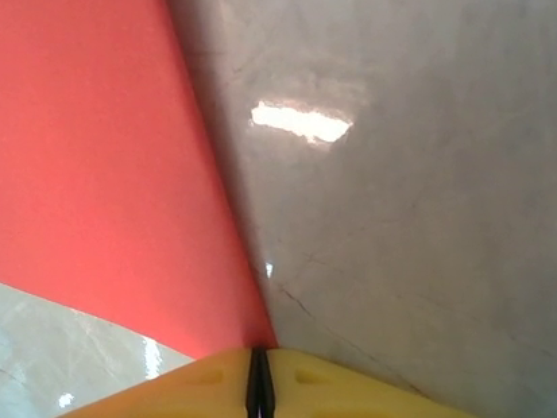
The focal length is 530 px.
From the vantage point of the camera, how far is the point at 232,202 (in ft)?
0.26

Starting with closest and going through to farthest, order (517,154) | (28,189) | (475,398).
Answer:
(517,154) → (475,398) → (28,189)

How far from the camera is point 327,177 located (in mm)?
67

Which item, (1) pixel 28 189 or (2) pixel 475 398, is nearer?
(2) pixel 475 398

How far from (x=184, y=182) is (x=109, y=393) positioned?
0.272ft

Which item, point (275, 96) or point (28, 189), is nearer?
point (275, 96)

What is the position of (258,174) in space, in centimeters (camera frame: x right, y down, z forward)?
(-0.3, -0.5, 7.3)

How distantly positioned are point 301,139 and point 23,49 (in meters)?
0.05

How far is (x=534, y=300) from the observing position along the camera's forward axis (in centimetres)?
6.1

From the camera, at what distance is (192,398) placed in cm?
7.2

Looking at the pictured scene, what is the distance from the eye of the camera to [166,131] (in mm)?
78

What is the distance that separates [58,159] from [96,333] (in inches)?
1.90

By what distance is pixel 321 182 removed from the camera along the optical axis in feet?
0.22

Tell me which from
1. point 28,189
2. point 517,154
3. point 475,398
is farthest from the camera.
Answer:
point 28,189

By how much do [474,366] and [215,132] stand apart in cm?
4.6

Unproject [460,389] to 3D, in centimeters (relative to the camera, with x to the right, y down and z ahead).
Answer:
(2.5, 2.4, 7.4)

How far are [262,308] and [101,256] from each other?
39 mm

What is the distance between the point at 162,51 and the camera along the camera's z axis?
70 mm

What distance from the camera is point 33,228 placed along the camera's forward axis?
4.62 inches

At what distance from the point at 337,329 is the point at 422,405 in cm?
1.6

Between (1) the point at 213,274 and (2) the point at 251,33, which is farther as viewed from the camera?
(1) the point at 213,274

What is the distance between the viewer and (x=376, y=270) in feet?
0.23

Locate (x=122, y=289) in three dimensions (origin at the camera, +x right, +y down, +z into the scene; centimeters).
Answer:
(-3.2, 1.6, 10.9)
